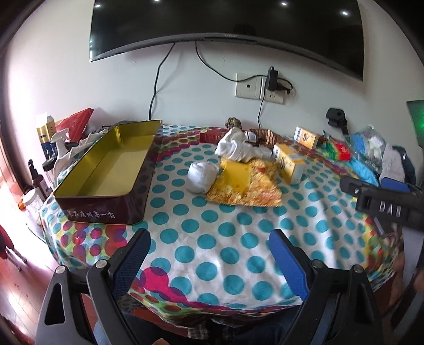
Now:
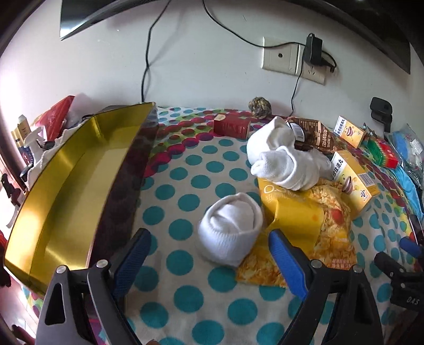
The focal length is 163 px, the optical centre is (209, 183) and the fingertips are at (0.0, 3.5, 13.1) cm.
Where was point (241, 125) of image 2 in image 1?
[216, 135]
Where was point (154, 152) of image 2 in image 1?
[161, 150]
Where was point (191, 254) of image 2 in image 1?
[183, 191]
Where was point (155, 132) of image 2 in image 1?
[161, 140]
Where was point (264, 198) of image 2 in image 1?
[221, 164]
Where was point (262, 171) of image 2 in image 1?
[219, 151]
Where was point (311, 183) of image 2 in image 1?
[248, 157]
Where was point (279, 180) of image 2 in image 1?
[229, 155]
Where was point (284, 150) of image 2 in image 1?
[233, 142]
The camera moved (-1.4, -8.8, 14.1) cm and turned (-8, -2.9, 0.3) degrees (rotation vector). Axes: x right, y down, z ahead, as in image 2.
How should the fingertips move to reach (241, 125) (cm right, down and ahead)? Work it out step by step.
In image 1: (216, 135)
Lens distortion: too large to triangulate
Estimated depth ≈ 25.8 cm
Right of the camera ≈ 5.4 cm
Down from the camera ≈ -9.6 cm
Offset = (right, down, depth) - fingertips = (5.4, -9.6, 25.8) - (0.0, 3.5, 13.1) = (5.4, -13.1, 12.7) cm
Between the fingers? no
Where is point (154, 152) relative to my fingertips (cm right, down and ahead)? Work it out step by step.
In image 1: (161, 150)
Lens distortion: small
Without the rotation = (161, 150) rotated by (8, 2.9, -0.3) degrees = (168, 126)
Shift in y = 126 - 152 = -26 px
Pixels from centre = 126 - 183 = -57 px
Depth = (focal length * move down - pixels from centre * move ahead) / shift = (163 * (-8.8) - (-57) * 14.1) / (-26) = (-1434.4 - (-803.7)) / (-26) = -630.7 / (-26) = 24.3 cm
Right of the camera ≈ -8.6 cm
Down from the camera ≈ -4.8 cm
Offset = (right, down, depth) - fingertips = (-8.6, -4.8, 24.3) - (0.0, 3.5, 13.1) = (-8.6, -8.3, 11.2) cm
Between the fingers? no
